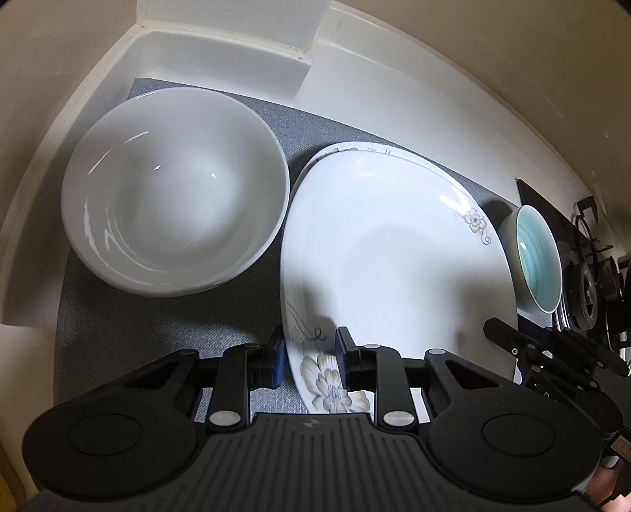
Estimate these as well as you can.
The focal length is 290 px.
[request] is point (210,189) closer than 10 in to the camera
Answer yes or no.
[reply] Yes
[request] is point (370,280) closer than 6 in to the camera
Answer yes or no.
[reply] No
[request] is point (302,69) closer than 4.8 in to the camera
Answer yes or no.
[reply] No
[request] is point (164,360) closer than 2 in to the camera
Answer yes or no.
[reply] No
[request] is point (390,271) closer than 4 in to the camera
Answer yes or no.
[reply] No
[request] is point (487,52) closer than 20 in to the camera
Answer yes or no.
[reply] Yes
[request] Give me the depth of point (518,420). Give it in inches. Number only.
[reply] 2.0
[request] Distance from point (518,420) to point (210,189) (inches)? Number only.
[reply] 7.7
